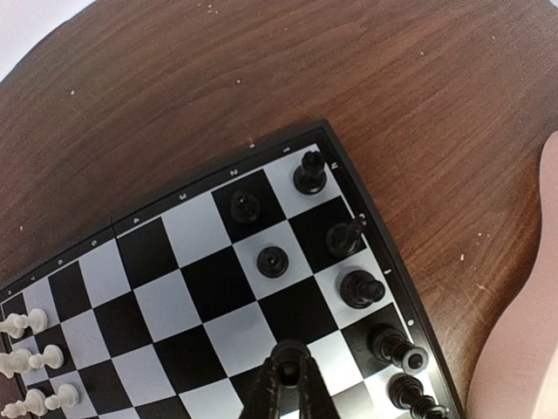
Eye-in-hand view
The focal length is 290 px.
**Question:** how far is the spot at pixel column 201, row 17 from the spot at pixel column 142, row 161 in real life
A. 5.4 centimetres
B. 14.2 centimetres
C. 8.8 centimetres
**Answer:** B

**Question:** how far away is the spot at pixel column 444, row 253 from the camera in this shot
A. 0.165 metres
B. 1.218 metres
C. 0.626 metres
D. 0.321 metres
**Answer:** A

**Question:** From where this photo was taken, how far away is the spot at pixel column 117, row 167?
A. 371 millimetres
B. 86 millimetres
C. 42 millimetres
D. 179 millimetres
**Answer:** D

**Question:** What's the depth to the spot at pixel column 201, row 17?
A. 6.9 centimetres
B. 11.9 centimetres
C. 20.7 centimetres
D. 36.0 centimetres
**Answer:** C

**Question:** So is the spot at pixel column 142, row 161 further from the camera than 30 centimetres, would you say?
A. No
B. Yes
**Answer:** A

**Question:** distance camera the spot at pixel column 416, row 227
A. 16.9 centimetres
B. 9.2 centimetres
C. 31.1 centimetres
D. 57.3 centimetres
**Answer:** A

